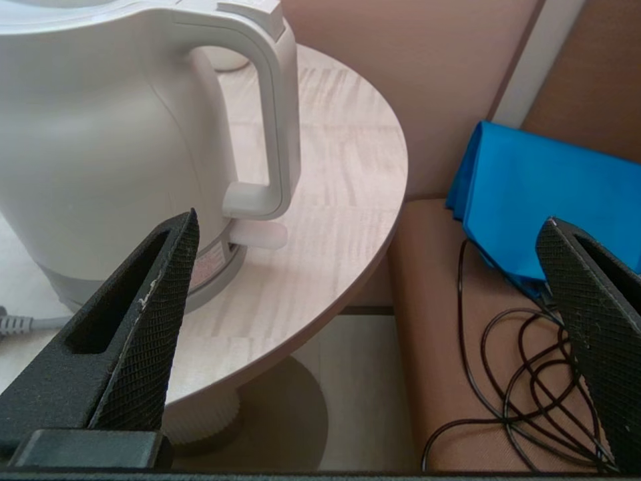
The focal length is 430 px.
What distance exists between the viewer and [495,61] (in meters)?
0.688

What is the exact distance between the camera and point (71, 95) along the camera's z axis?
0.181 m

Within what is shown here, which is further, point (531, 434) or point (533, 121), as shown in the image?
point (533, 121)

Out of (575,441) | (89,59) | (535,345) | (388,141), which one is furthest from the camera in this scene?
(535,345)

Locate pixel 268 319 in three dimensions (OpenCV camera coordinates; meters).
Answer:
(-0.035, 0.054, 0.294)

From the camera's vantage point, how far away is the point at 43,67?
0.171m

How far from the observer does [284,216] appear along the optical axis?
0.359 metres

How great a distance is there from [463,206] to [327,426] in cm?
53.4

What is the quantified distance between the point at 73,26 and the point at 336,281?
21.4 centimetres

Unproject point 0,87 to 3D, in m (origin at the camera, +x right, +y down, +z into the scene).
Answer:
(-0.127, -0.061, 0.176)

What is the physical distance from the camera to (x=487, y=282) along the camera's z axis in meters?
0.677

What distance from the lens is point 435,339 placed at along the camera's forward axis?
0.608 metres

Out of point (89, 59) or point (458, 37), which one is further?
point (458, 37)

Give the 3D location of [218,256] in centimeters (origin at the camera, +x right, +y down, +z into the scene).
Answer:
(-6.8, 1.0, 29.2)

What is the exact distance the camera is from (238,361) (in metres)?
0.274

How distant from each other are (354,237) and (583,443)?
0.418 metres

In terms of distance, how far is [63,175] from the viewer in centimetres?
19.8

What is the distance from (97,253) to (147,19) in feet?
0.411

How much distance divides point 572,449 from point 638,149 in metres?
0.515

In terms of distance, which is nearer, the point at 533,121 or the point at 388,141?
the point at 388,141

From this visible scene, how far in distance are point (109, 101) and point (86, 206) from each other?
0.178 feet

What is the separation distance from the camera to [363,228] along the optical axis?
351mm

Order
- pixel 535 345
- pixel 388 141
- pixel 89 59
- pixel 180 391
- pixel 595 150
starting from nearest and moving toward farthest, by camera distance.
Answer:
pixel 89 59 → pixel 180 391 → pixel 388 141 → pixel 535 345 → pixel 595 150
